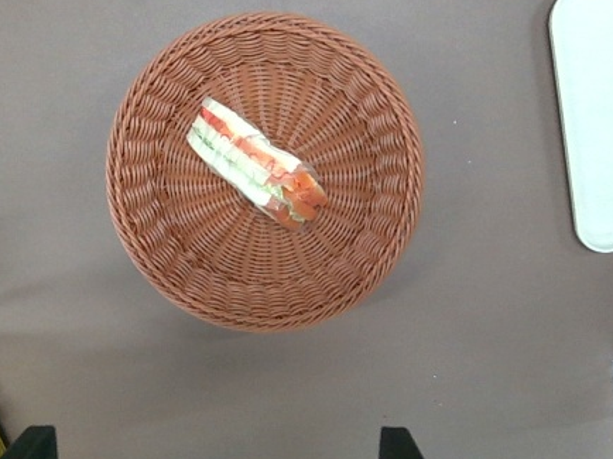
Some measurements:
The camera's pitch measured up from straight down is 11 deg.
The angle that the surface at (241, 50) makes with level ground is 59 deg.
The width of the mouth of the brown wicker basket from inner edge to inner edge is 27.3 cm.
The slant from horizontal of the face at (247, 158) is 51 deg.
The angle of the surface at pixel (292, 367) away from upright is 90 deg.
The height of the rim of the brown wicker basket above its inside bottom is 4.6 cm.
